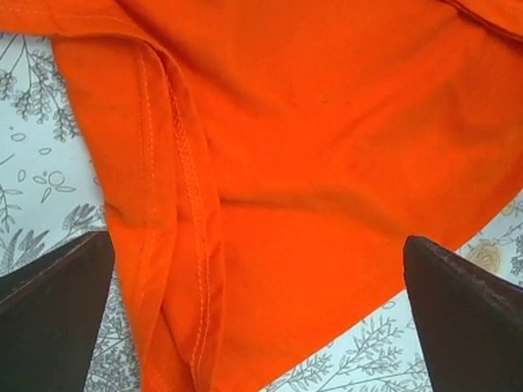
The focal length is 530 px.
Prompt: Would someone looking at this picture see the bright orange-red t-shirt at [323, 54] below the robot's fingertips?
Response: No

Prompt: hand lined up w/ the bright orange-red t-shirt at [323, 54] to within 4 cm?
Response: No

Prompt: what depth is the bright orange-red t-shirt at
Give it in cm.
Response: 31.7

